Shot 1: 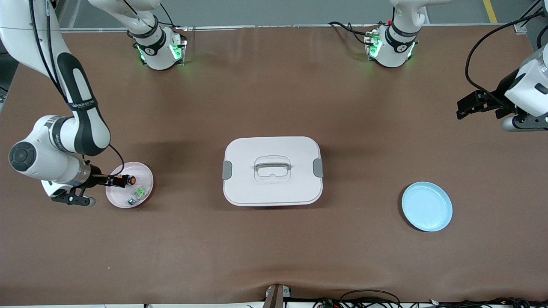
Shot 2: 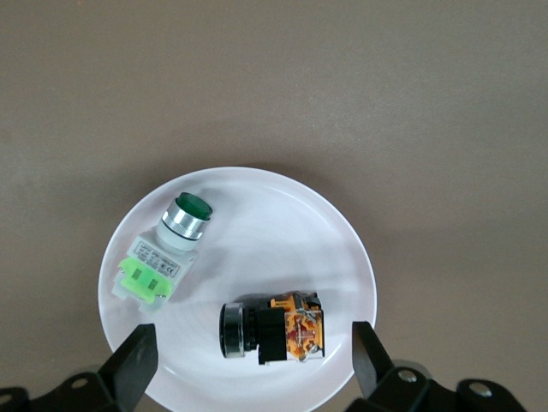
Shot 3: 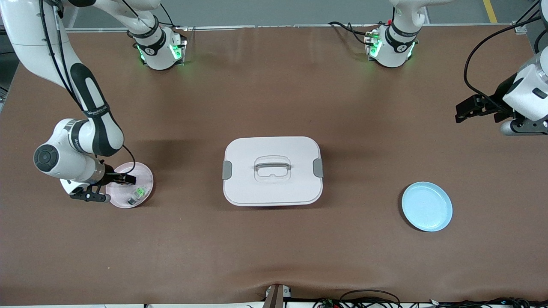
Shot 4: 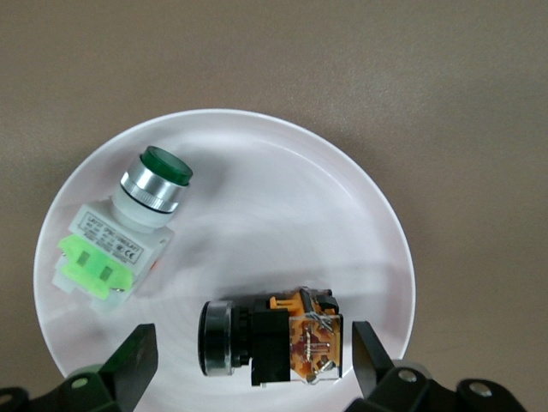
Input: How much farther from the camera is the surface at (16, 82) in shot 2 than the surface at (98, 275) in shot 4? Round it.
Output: 7cm
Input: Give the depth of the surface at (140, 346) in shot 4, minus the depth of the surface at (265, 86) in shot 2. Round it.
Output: -8cm
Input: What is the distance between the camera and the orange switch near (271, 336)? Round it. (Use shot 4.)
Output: 15cm
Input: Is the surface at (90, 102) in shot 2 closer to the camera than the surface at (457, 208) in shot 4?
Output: Nope
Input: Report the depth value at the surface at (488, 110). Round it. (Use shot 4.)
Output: 16cm
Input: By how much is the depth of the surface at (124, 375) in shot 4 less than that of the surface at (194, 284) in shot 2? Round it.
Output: 12cm
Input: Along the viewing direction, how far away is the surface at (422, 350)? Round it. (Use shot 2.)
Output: 24cm
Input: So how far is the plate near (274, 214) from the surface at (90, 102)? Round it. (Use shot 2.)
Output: 14cm
